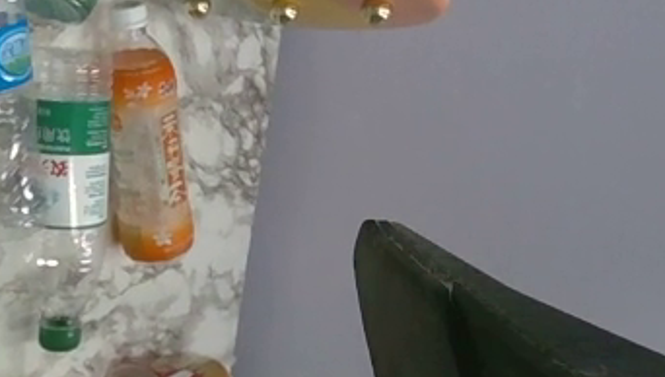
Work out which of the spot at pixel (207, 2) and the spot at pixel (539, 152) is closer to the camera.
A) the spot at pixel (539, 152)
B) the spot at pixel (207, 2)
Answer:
B) the spot at pixel (207, 2)
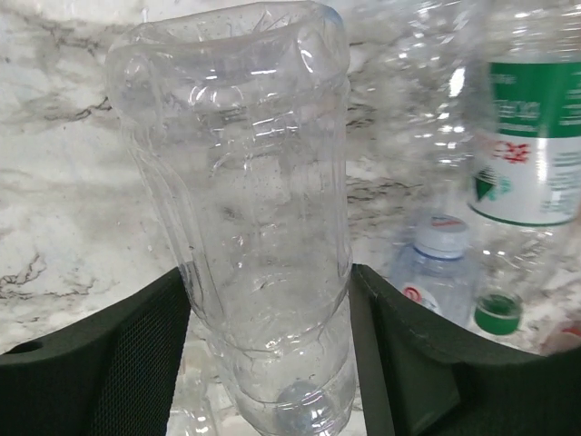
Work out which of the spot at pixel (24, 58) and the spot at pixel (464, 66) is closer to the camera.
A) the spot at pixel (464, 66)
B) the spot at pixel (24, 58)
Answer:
B) the spot at pixel (24, 58)
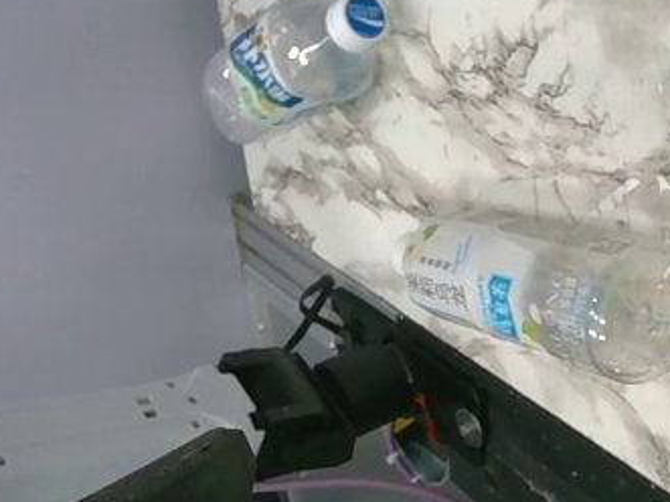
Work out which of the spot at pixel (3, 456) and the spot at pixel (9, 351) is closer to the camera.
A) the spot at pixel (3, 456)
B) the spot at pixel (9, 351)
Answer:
A) the spot at pixel (3, 456)
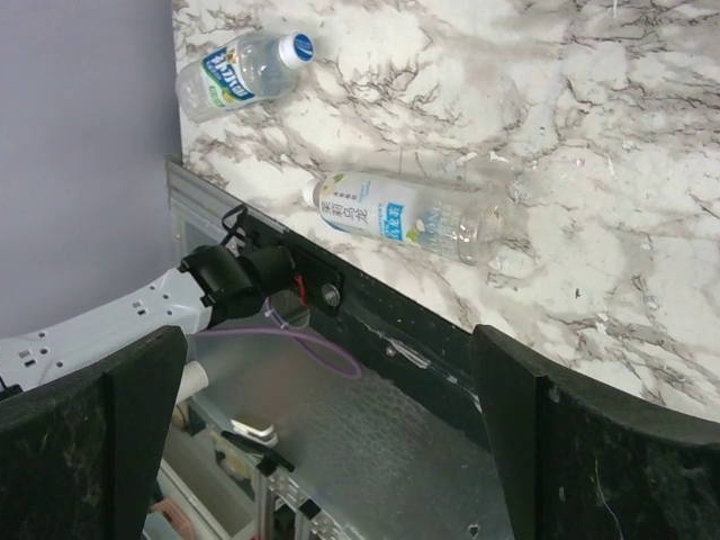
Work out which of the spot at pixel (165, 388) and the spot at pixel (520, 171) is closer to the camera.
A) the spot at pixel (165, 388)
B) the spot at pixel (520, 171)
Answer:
A) the spot at pixel (165, 388)
